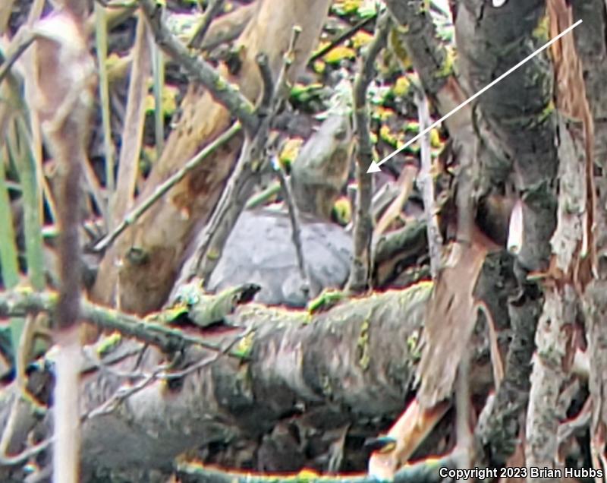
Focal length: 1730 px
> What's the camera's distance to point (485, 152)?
Roughly 1.14 meters.
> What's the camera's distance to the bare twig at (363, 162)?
Roughly 1.60 meters.
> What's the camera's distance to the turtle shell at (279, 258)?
Roughly 1.94 meters.
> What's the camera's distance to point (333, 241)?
Roughly 2.01 meters.
